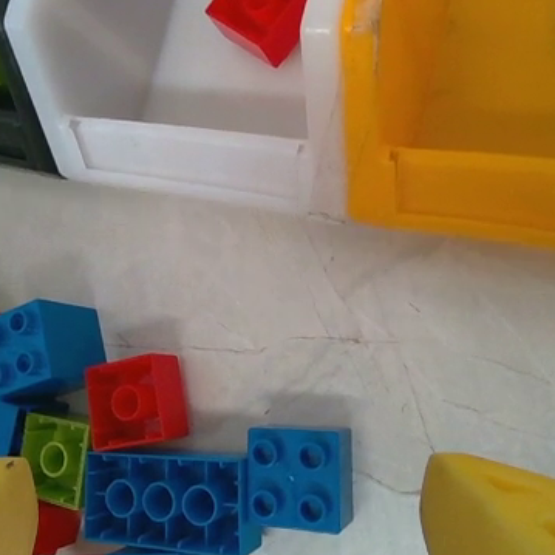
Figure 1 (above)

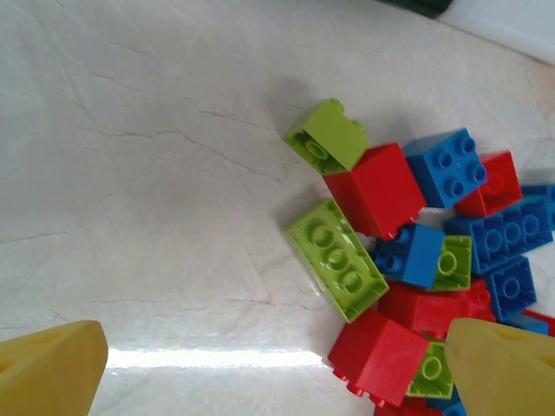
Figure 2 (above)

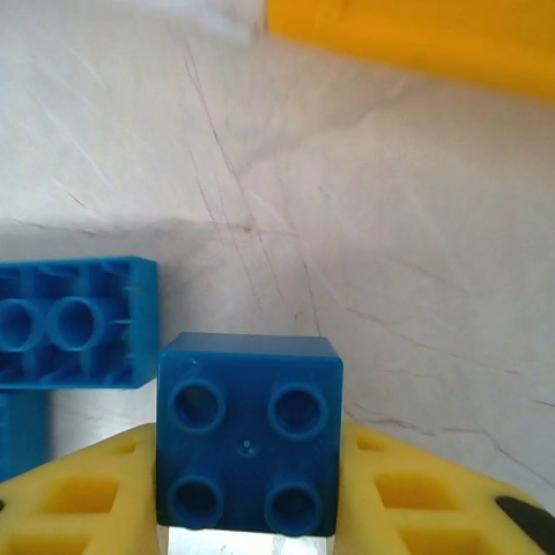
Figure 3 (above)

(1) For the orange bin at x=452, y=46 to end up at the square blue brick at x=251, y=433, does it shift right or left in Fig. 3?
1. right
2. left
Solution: 2
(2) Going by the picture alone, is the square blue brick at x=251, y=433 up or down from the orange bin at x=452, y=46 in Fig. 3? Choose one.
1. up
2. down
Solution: 2
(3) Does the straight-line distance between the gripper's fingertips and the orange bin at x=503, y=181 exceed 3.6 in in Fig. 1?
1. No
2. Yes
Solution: 2
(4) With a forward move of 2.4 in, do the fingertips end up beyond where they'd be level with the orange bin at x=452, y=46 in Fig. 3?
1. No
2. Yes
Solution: 2
